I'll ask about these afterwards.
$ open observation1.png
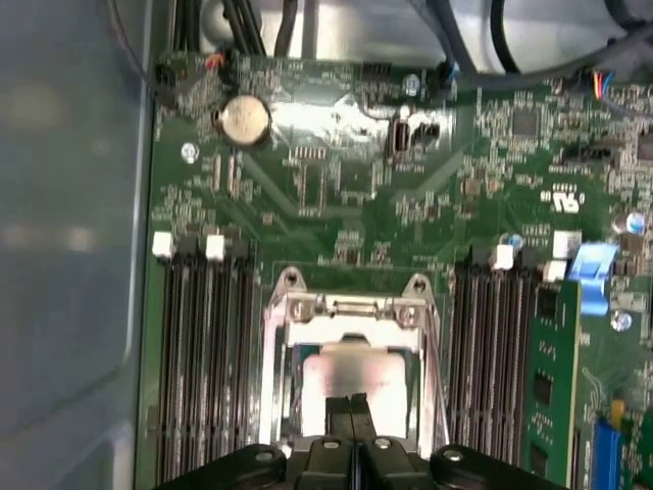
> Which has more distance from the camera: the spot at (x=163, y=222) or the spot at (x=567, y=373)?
spot at (x=163, y=222)
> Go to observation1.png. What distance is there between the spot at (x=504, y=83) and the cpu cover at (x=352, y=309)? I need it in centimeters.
11.5
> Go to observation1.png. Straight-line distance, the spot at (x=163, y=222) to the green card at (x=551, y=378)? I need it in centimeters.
17.0
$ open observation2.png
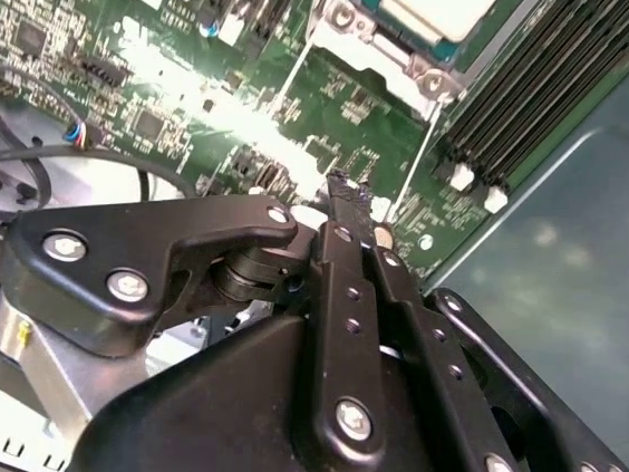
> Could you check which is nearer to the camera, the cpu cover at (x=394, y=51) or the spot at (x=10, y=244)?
spot at (x=10, y=244)
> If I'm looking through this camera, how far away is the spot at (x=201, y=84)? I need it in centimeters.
19.4
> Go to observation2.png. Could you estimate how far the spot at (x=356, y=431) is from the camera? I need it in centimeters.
6.0
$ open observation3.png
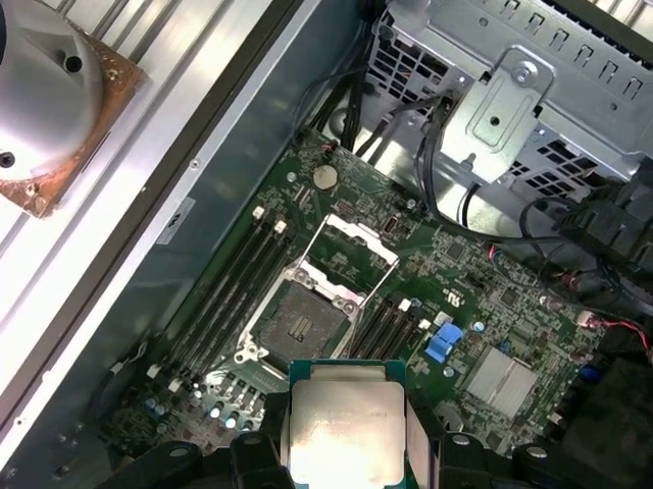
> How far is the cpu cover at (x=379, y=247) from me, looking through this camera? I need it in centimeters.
31.8
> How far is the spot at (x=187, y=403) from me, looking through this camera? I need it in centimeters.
32.2
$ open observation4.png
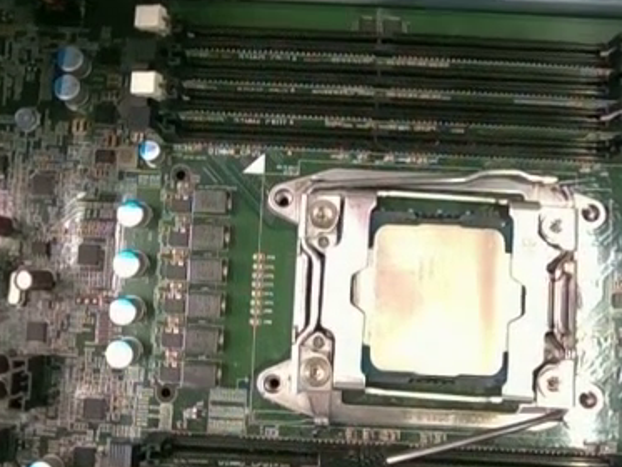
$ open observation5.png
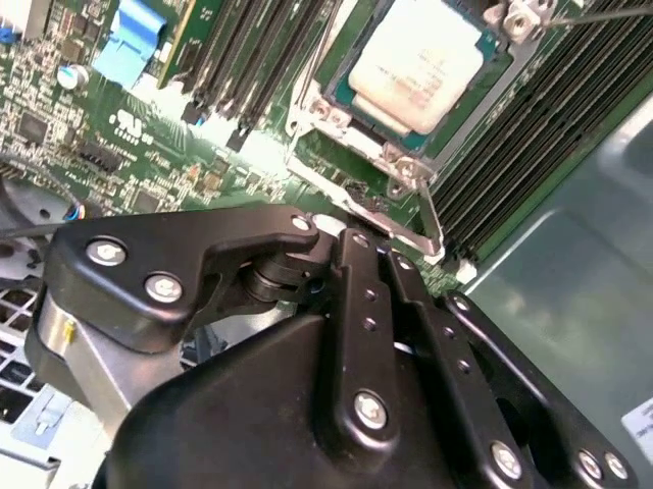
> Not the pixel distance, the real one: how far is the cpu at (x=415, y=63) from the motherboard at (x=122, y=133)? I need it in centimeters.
13.3
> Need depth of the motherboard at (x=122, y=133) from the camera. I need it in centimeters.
18.5
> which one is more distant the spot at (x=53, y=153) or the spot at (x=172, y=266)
spot at (x=53, y=153)
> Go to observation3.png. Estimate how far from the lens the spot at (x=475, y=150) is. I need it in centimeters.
25.5
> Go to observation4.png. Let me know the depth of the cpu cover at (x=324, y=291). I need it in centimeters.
19.5
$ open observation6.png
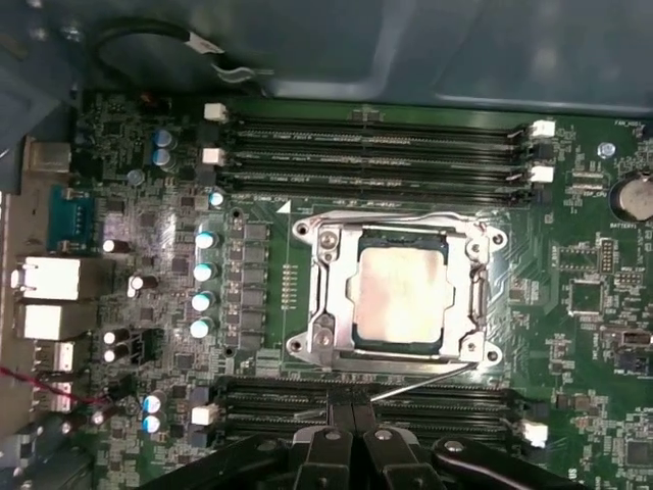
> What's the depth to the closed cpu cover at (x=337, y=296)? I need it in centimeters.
18.7
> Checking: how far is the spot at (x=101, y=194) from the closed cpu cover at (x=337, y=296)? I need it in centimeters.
12.3
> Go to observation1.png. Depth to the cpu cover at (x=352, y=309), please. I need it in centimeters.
17.0
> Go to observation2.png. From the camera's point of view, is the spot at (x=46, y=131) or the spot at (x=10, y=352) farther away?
spot at (x=46, y=131)
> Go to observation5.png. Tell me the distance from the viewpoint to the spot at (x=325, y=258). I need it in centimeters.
12.0
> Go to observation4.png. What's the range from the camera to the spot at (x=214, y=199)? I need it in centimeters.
19.7
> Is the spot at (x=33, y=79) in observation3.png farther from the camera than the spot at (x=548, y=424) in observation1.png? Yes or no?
yes
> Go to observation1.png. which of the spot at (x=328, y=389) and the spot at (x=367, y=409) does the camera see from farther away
spot at (x=328, y=389)
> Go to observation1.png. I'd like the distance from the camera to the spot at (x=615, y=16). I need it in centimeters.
17.1
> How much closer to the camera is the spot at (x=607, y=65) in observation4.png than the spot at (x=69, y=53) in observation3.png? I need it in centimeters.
11.8
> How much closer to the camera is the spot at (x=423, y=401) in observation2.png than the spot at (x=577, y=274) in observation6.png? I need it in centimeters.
11.4
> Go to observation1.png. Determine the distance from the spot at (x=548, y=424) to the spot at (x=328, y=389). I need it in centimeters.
8.7
